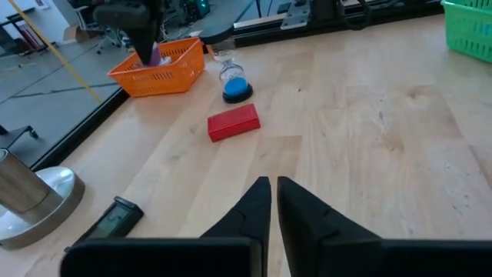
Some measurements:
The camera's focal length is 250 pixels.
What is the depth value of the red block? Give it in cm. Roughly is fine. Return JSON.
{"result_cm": 29}
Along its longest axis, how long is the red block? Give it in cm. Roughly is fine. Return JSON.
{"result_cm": 6}
